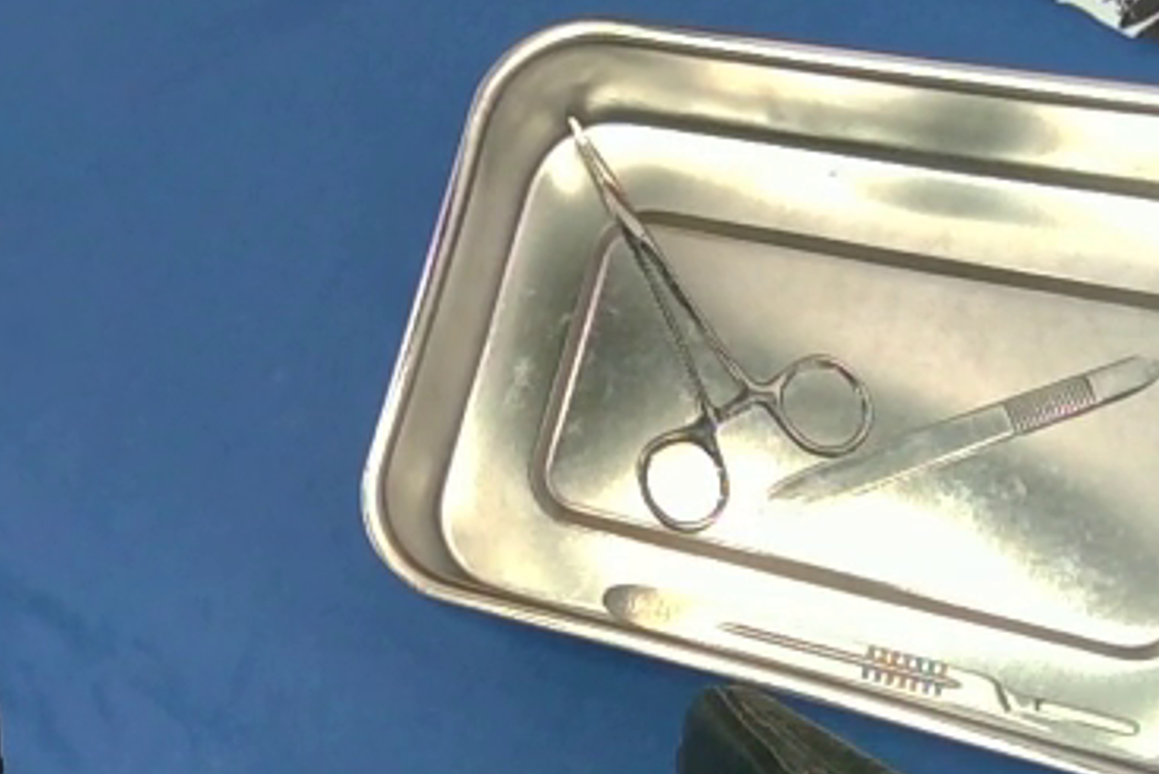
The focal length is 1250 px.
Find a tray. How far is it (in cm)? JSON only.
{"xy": [1147, 595], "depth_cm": 30.9}
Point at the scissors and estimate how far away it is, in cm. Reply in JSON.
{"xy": [825, 374], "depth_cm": 34.0}
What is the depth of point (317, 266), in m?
0.389
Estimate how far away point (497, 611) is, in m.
0.312
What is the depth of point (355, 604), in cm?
36.9
